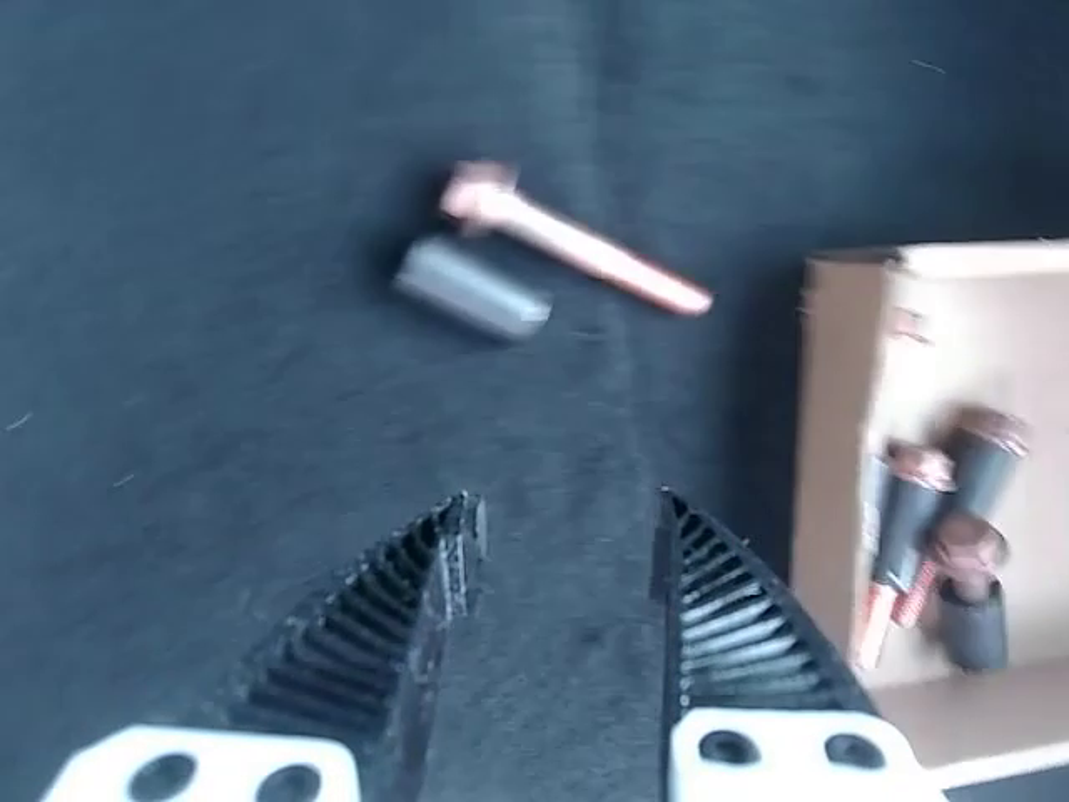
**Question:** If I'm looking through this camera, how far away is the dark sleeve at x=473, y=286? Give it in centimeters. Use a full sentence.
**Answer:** The dark sleeve at x=473, y=286 sits 19.5 cm from the camera.

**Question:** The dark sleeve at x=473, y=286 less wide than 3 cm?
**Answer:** Yes.

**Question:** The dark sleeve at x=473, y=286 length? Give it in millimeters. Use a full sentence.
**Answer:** The length of the dark sleeve at x=473, y=286 is about 40 mm.

